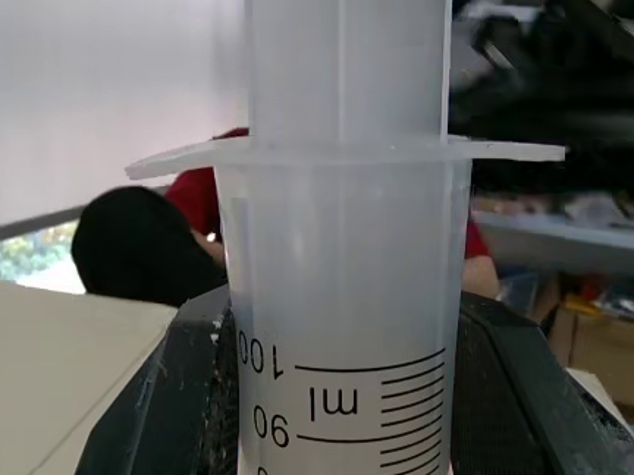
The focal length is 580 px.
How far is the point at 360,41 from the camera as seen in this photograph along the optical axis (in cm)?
7.4

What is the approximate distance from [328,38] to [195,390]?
1.86 inches

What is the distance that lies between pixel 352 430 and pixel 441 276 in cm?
2.4

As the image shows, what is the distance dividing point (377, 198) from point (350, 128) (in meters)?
0.010

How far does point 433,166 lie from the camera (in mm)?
75

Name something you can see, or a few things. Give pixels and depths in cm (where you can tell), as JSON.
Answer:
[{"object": "person", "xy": [129, 248]}, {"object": "scale-marked barrel", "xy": [342, 402], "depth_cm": 7.7}]

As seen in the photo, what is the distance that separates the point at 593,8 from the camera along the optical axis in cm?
12.5

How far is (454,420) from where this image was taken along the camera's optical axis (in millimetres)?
86

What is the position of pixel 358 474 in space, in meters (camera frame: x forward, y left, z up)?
(0.079, -0.006, -0.033)

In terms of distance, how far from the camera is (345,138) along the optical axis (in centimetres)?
7.6

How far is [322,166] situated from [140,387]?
0.117 ft

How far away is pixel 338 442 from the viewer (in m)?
0.078

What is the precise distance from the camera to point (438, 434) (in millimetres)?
83

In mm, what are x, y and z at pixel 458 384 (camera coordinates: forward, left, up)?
(84, -21, -22)

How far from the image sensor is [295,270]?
76 mm
